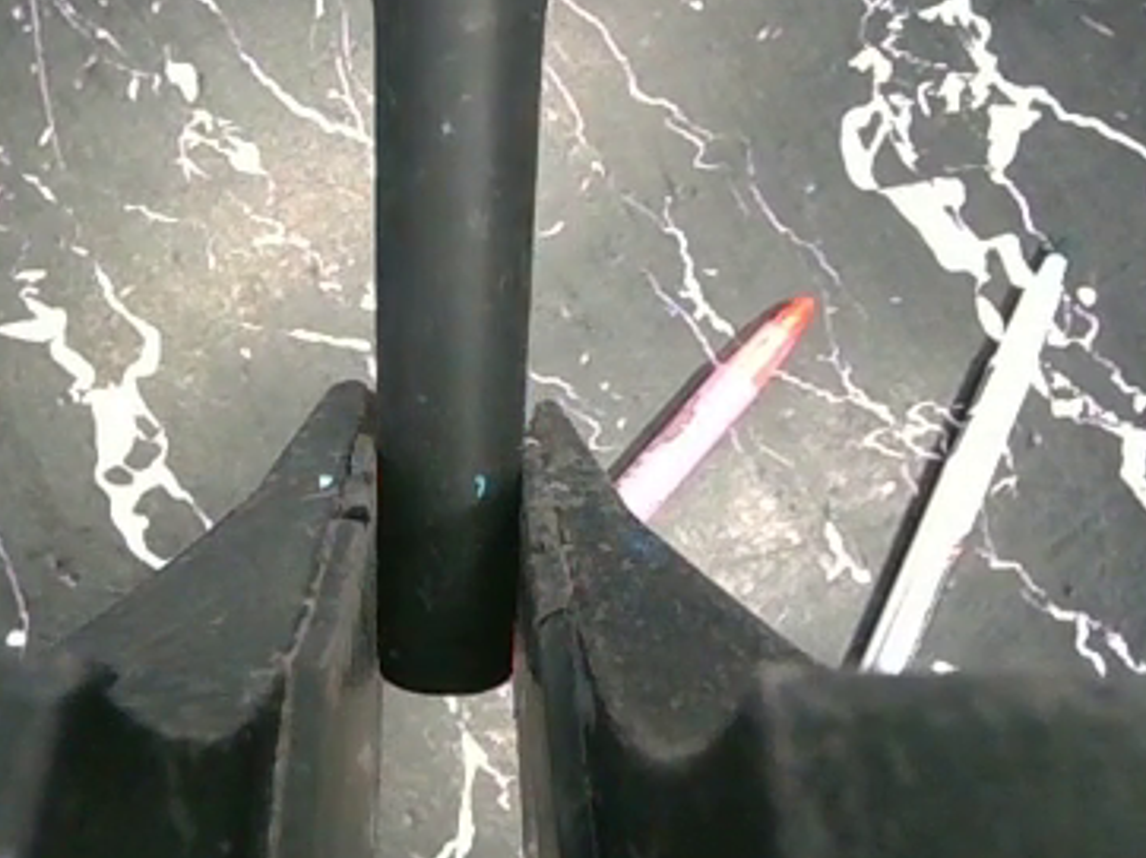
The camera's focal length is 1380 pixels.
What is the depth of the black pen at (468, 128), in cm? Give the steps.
Physical size ~ 1.4 cm
Endpoints: (375, 128), (539, 128)
Size in pixels = 539 - 375 = 164 px
Distance = focal length * physical size / size in pixels = 1380 * 1.4 / 164 = 11.8 cm
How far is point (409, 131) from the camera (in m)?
0.11
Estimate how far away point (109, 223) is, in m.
0.29
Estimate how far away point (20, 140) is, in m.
0.29
